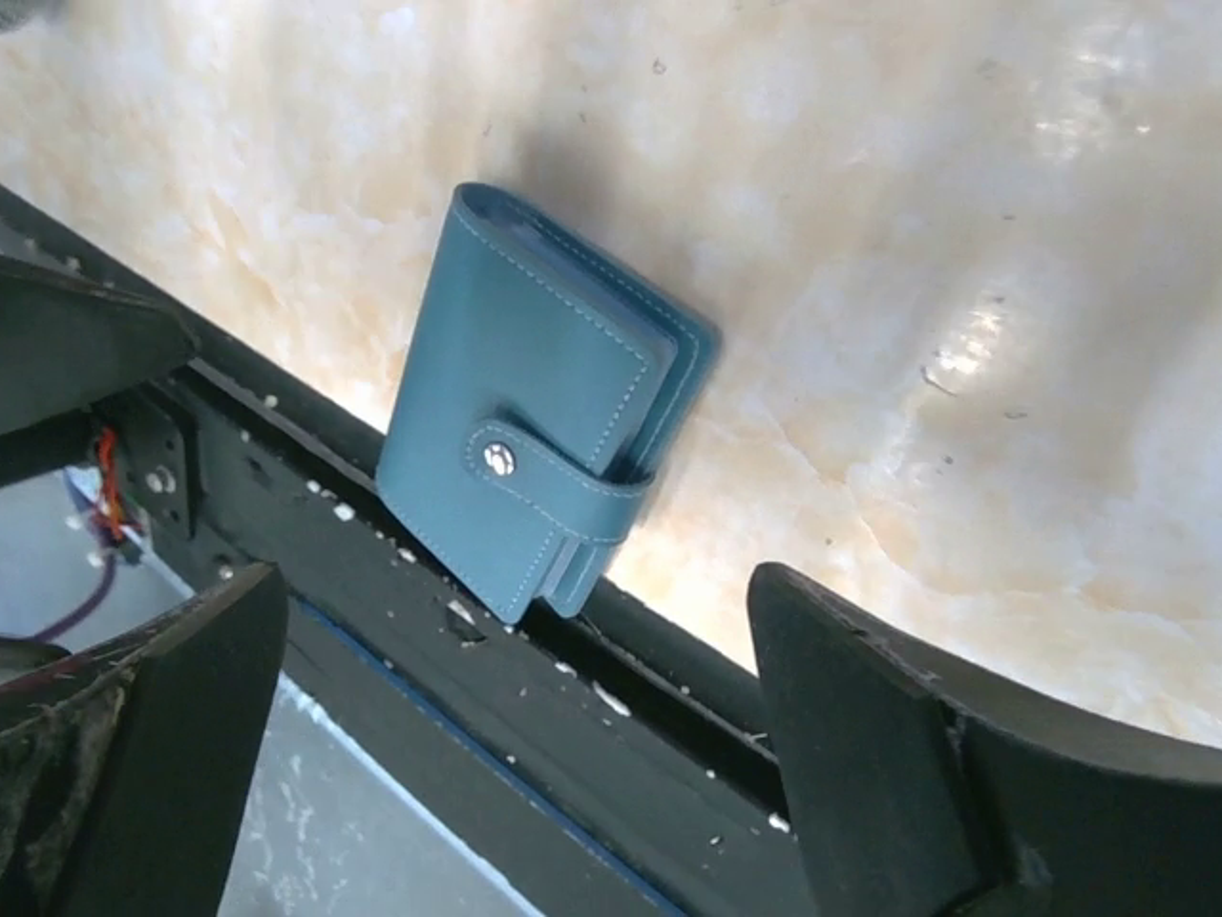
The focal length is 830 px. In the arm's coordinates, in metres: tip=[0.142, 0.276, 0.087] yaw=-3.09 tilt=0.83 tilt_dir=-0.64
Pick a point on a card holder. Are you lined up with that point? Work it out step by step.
Card holder: pixel (558, 363)
Spot straight below the gripper: (720, 460)
Offset right in the picture ≈ -0.035 m
Offset up in the picture ≈ 0.023 m
Picture right, in the arm's axes = (cos(yaw), sin(yaw)) = (cos(-3.09), sin(-3.09)) = (-0.999, -0.052)
Picture up, in the arm's axes = (-sin(yaw), cos(yaw)) = (0.052, -0.999)
Move = offset right × picture right + offset up × picture up = -0.035 × (-0.999, -0.052) + 0.023 × (0.052, -0.999) = (0.036, -0.021) m
New position = tip + move = (0.142, 0.276) + (0.036, -0.021) = (0.178, 0.255) m
Distance to move = √(0.036² + (-0.021)²) = 0.042 m
Lined up (within 0.02 m)? 0.042 ≥ 0.02, so no
